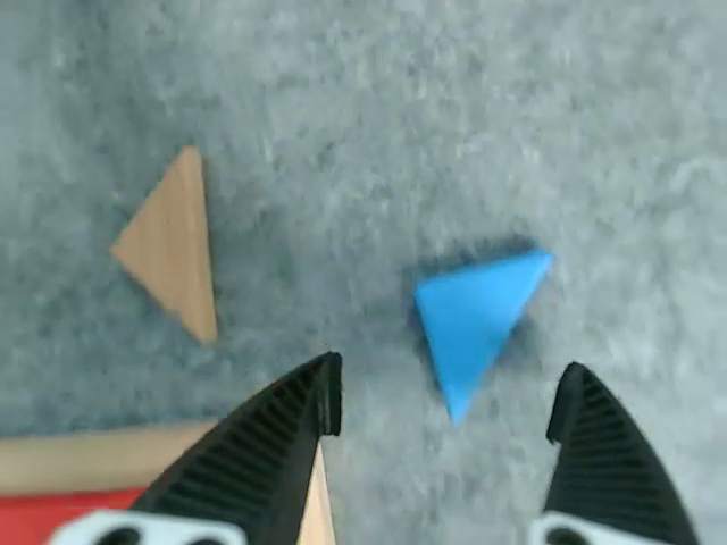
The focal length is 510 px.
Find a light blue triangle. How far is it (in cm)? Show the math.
Pixel: (478, 313)
Opposite edges: (415, 288), (506, 340)
Size in the image = √((506 − 415)² + (340 − 288)²) = 105 px
Actual size ≈ 2.5 cm
Depth = focal length × actual size ÷ size in the image = 510 × 2.5 ÷ 105 = 12.1 cm
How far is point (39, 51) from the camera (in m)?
0.143
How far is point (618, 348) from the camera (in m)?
0.128
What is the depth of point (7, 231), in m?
0.148
